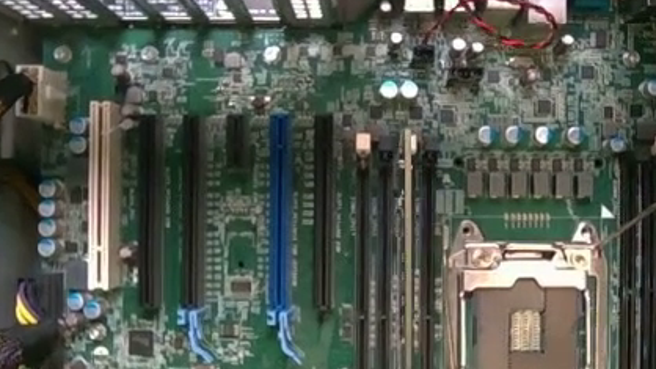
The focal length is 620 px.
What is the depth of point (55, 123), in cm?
28.6
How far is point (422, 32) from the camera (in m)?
0.294
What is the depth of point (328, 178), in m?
0.287
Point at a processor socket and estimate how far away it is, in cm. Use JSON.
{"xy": [526, 310], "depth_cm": 29.2}
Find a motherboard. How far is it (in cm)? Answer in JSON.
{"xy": [313, 237], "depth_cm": 29.4}
